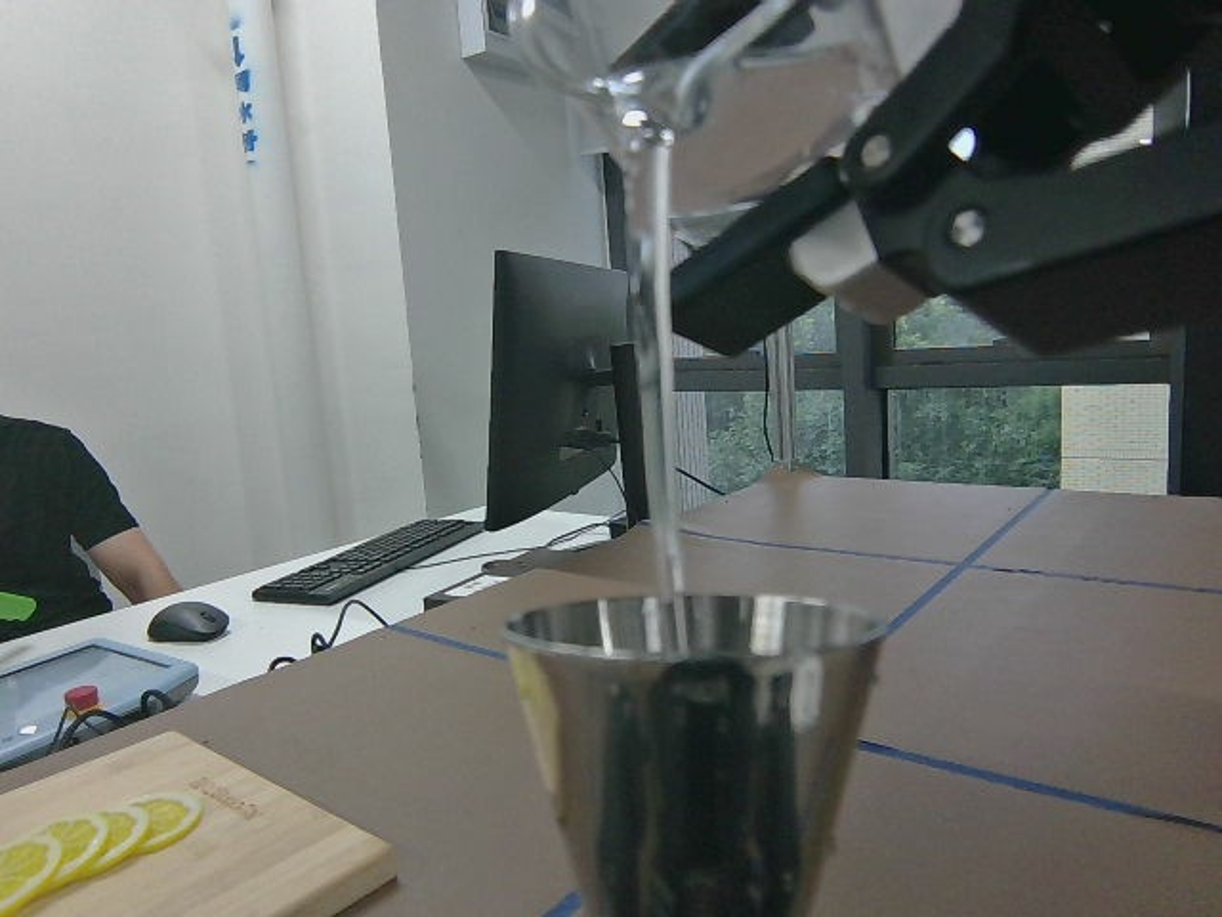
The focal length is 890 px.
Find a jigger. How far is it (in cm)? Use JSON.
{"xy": [688, 747], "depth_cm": 18.4}
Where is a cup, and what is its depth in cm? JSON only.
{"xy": [726, 98], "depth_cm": 15.0}
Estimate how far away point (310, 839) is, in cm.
44.5
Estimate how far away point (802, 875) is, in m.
0.212
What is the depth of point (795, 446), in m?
1.398
